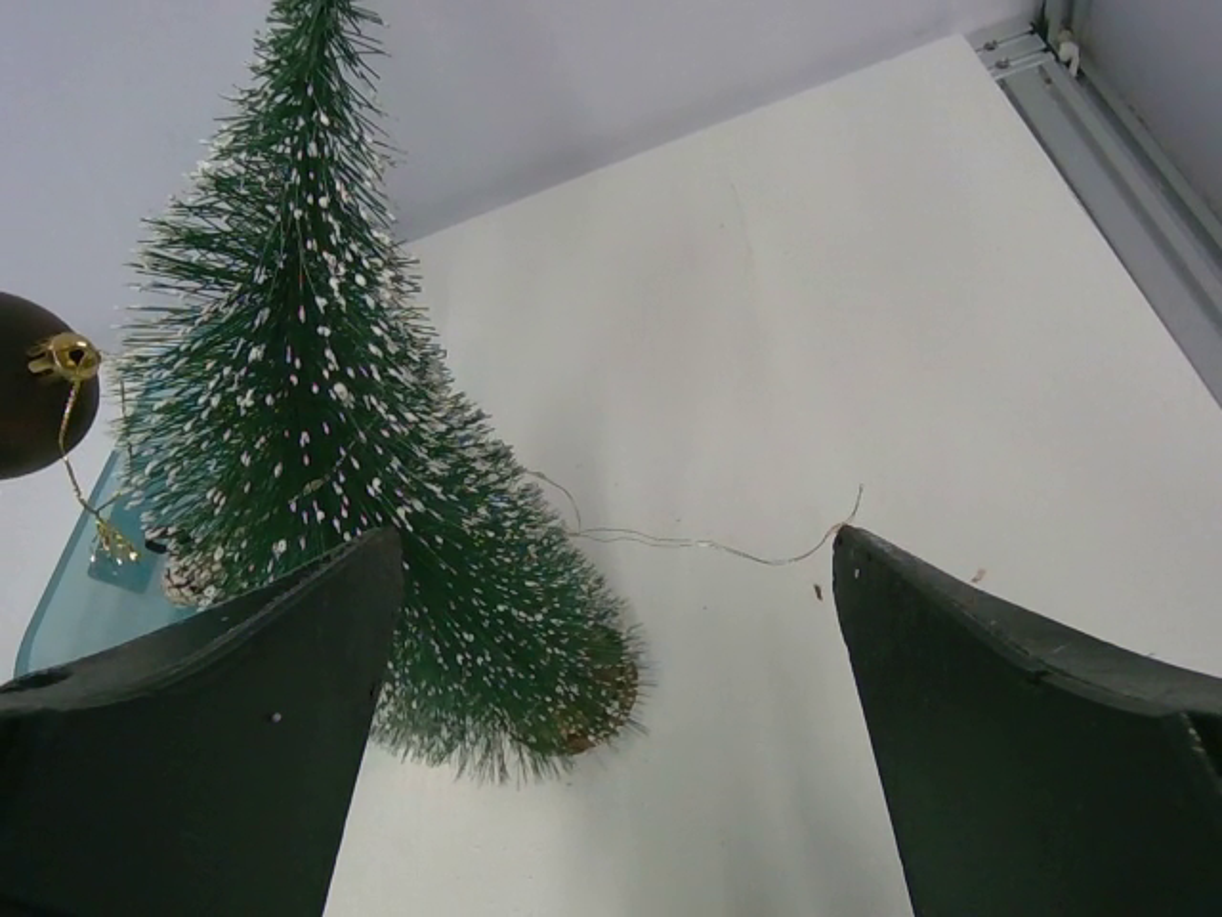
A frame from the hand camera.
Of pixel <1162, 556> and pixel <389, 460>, pixel <1162, 556> is lower.
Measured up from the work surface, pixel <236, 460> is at 320 mm.
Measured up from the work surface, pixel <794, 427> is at 0 mm.
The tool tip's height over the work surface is 293 mm.
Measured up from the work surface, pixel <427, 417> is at 301 mm.
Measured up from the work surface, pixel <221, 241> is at 355 mm.
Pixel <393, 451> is 303 mm above the work surface.
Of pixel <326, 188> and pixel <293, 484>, pixel <326, 188> is higher.
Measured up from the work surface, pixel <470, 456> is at 277 mm.
